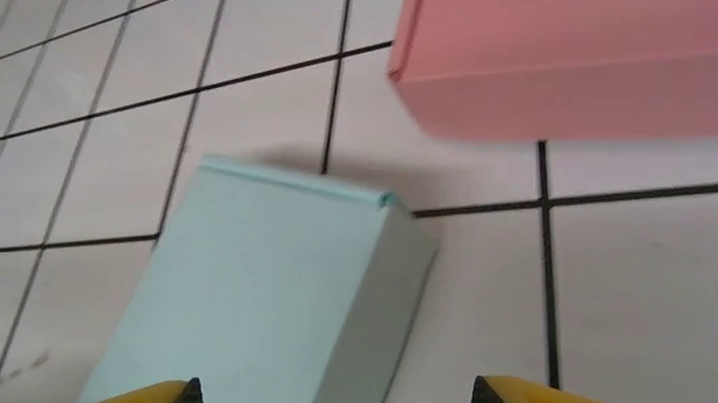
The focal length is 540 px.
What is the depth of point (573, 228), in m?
0.197
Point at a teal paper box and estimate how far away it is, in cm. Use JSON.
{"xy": [280, 291], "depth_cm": 19.3}
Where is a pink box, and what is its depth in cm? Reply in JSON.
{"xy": [578, 7], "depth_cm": 18.5}
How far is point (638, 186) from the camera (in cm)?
19.3
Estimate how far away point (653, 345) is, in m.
0.170
